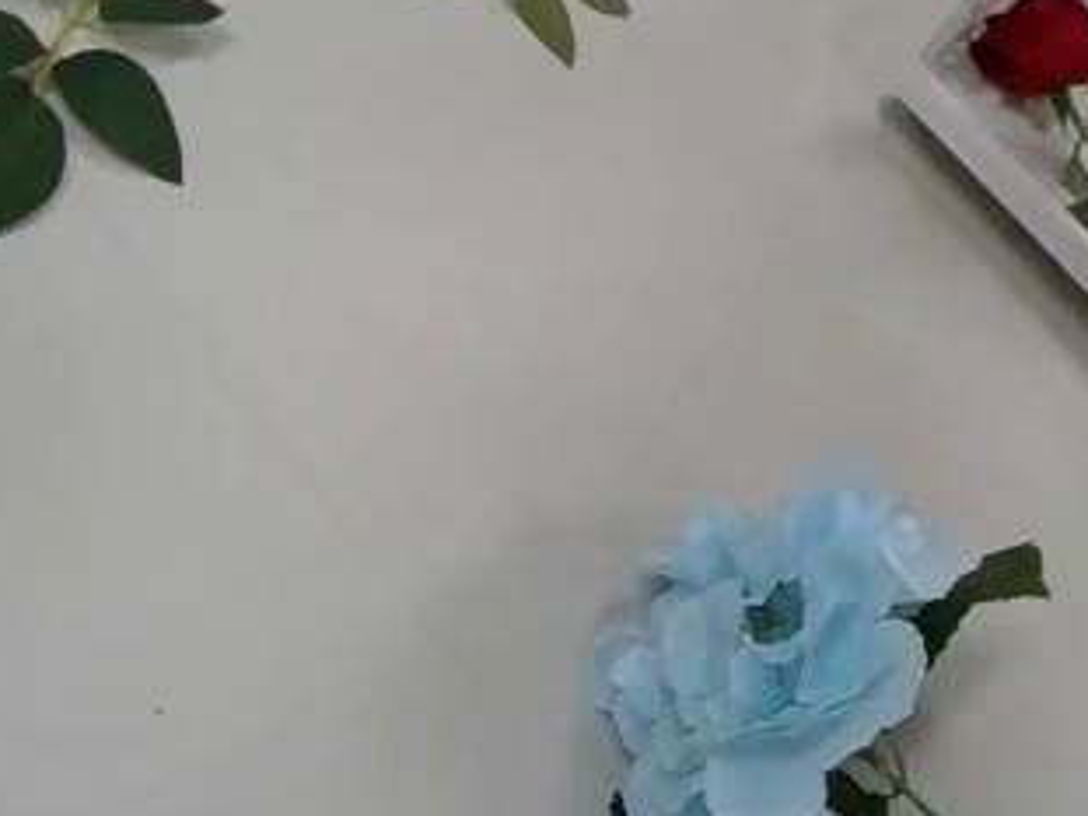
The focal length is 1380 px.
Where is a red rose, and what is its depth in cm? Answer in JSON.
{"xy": [1054, 36], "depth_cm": 84.2}
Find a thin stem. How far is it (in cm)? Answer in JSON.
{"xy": [897, 768], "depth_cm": 51.6}
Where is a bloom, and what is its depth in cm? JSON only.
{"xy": [743, 681], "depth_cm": 41.2}
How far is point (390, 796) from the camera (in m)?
0.407
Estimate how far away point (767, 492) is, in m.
0.567
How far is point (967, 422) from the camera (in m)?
0.671
